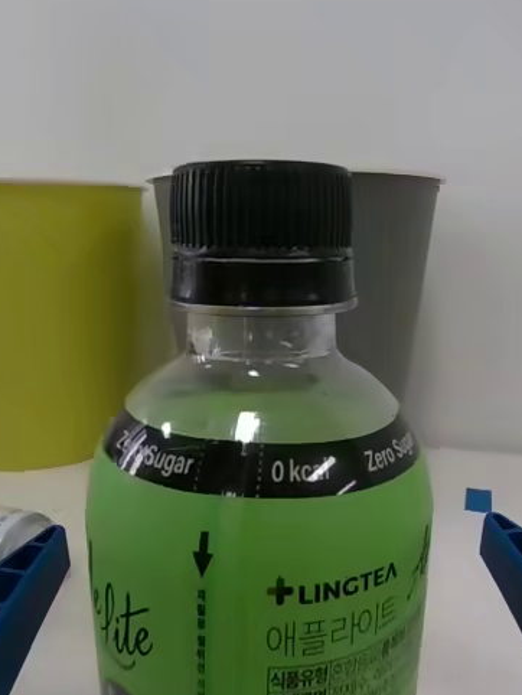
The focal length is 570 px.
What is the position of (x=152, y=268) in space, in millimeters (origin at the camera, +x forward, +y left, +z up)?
(557, 106, 76)

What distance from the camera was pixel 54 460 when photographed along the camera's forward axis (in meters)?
0.470

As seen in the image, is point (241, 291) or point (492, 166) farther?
point (492, 166)

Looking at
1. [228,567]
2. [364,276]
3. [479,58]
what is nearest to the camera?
[228,567]

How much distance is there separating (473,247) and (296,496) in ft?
1.446

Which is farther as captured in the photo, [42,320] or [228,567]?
[42,320]

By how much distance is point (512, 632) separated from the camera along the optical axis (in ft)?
0.907

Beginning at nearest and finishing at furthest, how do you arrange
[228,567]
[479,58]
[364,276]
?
1. [228,567]
2. [364,276]
3. [479,58]

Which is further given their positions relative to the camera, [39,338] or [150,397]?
[39,338]

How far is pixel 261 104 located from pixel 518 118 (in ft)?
0.680

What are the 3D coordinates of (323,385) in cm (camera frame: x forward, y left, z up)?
(8.7, -1.0, -0.6)

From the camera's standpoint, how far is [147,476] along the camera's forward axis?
0.082m

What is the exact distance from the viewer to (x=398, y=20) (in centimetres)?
44.0

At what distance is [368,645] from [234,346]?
49 millimetres

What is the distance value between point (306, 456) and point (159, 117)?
0.503m

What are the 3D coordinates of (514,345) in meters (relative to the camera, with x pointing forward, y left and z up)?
(0.480, -0.218, 0.002)

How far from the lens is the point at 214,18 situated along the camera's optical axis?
481mm

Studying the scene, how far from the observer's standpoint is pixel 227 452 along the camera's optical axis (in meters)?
0.079

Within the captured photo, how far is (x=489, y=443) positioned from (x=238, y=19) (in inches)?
16.77

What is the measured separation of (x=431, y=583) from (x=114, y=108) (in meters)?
0.475

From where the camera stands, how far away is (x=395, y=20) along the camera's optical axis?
0.441 meters

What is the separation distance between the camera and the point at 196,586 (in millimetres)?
76

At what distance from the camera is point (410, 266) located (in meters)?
0.362
